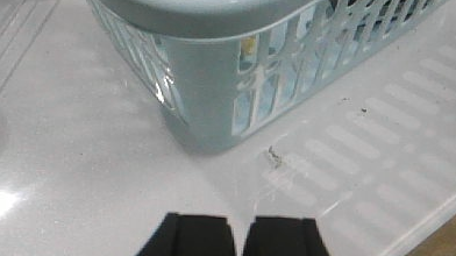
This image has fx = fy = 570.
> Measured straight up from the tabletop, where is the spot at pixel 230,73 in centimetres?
Around 10.9 cm.
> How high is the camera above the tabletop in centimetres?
Around 35.2 cm.
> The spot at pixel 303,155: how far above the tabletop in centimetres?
Around 0.0 cm.
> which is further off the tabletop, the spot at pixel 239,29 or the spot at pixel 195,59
The spot at pixel 239,29.
